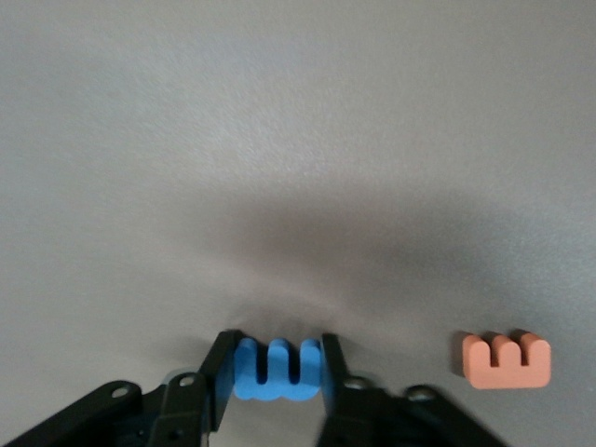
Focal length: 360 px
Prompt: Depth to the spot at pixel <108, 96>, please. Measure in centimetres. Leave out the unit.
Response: 15.0

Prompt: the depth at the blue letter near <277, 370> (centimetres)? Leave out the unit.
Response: 14.9

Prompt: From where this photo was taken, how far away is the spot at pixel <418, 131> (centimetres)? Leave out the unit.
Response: 14.3

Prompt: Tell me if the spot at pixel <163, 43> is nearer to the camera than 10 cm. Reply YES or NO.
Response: NO.

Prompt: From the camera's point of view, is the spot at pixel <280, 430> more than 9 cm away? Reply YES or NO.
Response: YES.

